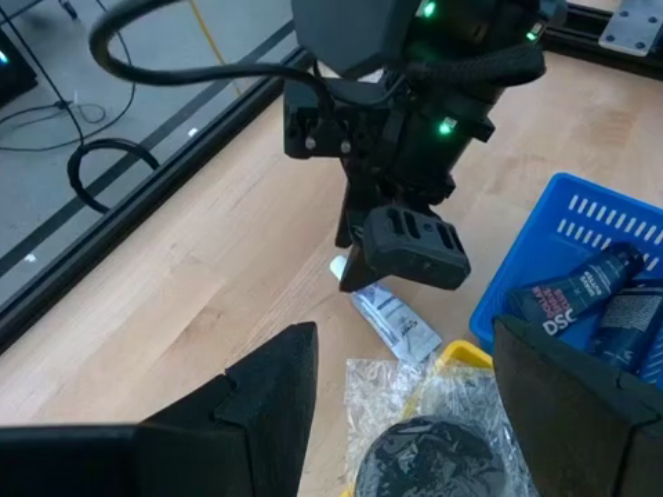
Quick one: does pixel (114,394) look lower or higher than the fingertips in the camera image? Pixel (114,394) is lower in the camera image.
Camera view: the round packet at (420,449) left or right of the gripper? Pretty sure it's right.
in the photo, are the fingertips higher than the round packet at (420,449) Yes.
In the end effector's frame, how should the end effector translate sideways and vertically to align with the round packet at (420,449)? The gripper should go 0.018 metres to the right and 0.107 metres down.
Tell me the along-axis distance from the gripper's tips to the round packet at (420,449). Approximately 0.074 metres.
